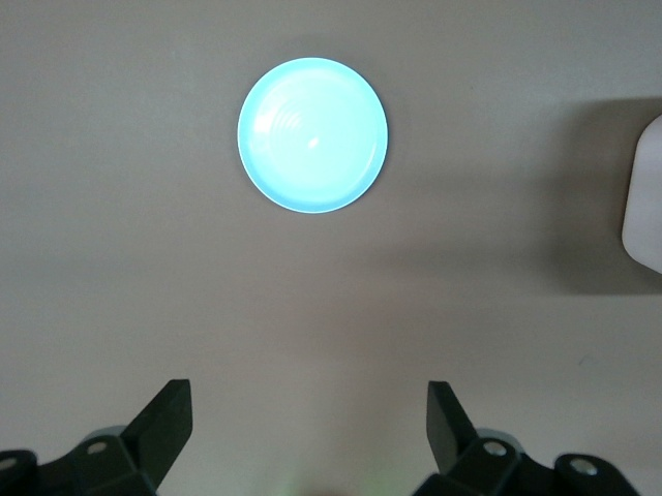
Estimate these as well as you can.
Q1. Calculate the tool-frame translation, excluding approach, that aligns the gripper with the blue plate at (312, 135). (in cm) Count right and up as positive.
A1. [-1.7, 17.9]

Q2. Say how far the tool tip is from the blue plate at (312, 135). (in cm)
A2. 40.2

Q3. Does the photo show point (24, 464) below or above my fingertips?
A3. below

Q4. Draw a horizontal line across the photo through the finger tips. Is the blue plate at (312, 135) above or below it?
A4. above

